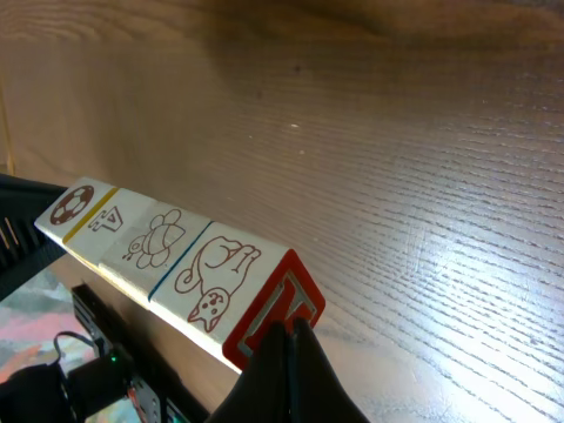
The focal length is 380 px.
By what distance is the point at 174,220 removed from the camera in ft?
0.402

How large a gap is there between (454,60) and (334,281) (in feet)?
0.473

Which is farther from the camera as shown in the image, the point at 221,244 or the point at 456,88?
the point at 456,88

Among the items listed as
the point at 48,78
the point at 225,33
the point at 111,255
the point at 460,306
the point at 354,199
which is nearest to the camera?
the point at 111,255

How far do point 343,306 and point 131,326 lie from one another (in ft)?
1.267

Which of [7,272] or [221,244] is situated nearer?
[221,244]

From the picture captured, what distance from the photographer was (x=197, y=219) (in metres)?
0.119

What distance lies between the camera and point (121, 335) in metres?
0.524

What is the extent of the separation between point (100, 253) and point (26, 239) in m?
0.069

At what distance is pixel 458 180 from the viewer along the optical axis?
0.180 meters

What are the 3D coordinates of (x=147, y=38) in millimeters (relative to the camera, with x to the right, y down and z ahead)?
(-121, -156, 340)

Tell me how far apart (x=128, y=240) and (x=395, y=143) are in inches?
5.48

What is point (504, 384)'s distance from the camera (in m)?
0.186

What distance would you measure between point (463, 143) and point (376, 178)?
0.049m

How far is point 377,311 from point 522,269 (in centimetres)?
8.5

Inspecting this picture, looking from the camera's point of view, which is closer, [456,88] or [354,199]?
[456,88]

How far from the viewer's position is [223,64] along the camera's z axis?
0.909 feet

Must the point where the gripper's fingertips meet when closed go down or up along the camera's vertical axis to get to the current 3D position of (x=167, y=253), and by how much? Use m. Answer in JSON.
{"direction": "up", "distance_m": 0.022}

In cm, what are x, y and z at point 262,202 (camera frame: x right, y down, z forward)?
(-1.4, -0.6, 28.0)

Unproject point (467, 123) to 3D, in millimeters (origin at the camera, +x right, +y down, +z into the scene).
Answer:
(84, -40, 172)

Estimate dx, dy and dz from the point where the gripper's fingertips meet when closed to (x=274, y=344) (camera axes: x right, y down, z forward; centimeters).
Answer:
(-0.1, -0.7, -1.6)

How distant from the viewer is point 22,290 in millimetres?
906

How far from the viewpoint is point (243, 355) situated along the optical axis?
0.294 ft

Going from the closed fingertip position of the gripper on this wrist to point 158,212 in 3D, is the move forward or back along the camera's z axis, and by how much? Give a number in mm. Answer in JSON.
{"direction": "forward", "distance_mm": 34}

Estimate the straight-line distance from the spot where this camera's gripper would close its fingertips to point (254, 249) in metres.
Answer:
0.026

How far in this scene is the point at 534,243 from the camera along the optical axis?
0.538ft

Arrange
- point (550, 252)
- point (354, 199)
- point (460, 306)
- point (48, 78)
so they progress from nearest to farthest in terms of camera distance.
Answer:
1. point (550, 252)
2. point (460, 306)
3. point (354, 199)
4. point (48, 78)
